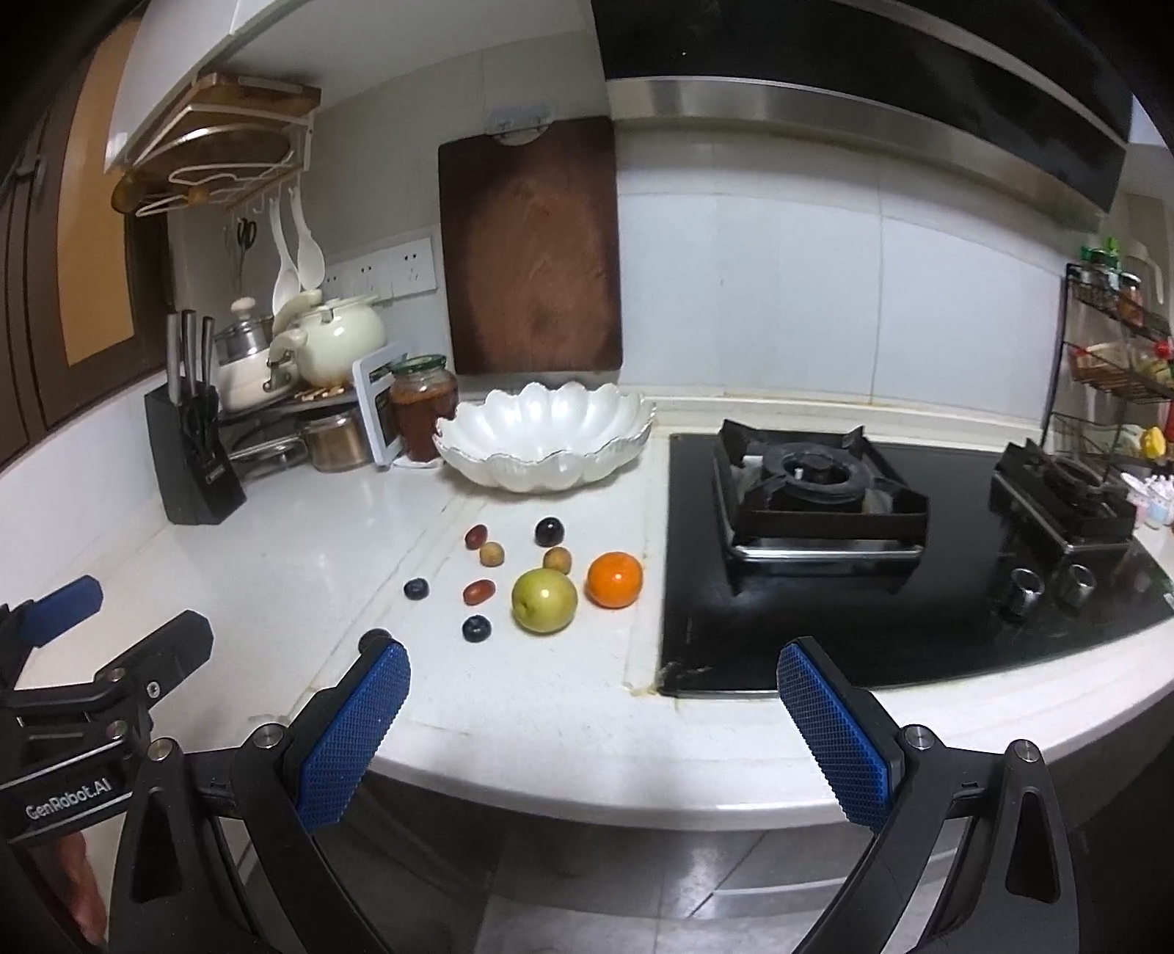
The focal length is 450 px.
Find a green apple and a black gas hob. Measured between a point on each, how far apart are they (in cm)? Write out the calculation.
Green apple: at (543, 601), depth ≈ 31.4 cm
Black gas hob: at (916, 587), depth ≈ 32.5 cm
Offset in the image plane ≈ 32.5 cm
Depth offset = 32.5 - 31.4 = 1.1 cm
Distance = sqrt(offset in the image plane^2 + depth offset^2) = sqrt(32.5^2 + 1.1^2) = 32.5 cm
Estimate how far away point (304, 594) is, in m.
0.383
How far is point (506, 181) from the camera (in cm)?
52.4
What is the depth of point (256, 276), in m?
0.578
